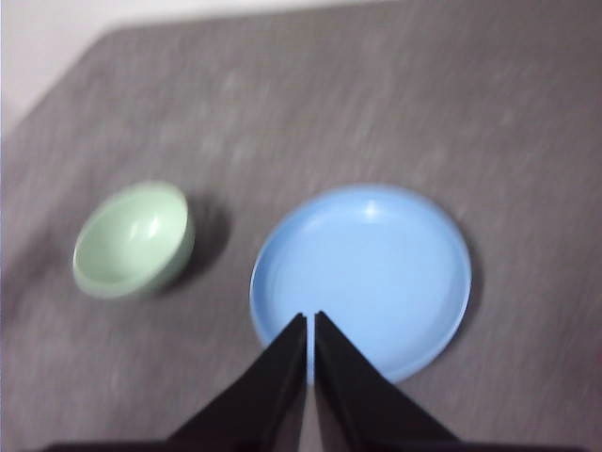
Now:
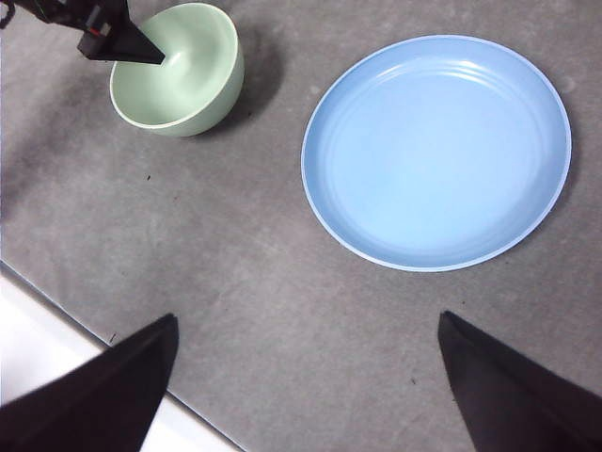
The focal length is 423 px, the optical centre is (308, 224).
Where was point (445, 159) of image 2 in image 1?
[374, 283]
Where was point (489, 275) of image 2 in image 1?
[430, 381]
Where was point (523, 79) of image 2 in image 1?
[421, 212]
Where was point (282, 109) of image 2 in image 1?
[232, 259]
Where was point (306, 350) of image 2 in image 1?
out of view
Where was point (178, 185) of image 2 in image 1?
[138, 342]
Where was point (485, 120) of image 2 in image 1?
[400, 246]
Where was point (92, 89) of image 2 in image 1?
[57, 265]
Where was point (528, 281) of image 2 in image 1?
[464, 381]
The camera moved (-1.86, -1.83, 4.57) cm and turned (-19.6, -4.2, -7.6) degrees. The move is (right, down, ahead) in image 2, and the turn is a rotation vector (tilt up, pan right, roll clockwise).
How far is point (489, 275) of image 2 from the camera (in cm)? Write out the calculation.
Same point in image 1: (430, 381)
Lens distortion: small
With the camera's turn undone = (430, 381) rotated by (19.6, 4.2, 7.6) degrees = (443, 247)
Shift in x = 443 - 489 = -46 px
Pixels from centre = 443 - 308 = 135 px
Depth = (focal length · move right - pixels from centre · move ahead) / shift = (423 · (-1.86) - 135 · 4.57) / (-46) = (-786.78 - 616.95) / (-46) = -1403.73 / (-46) = 30.5 cm
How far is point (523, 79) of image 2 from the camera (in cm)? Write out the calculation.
Same point in image 1: (421, 212)
Lens distortion: small
With the camera's turn undone = (421, 212) rotated by (19.6, 4.2, 7.6) degrees = (475, 77)
Shift in x = 475 - 523 = -48 px
Pixels from centre = 475 - 308 = 167 px
Depth = (focal length · move right - pixels from centre · move ahead) / shift = (423 · (-1.86) - 167 · 4.57) / (-48) = (-786.78 - 763.19) / (-48) = -1549.97 / (-48) = 32.3 cm
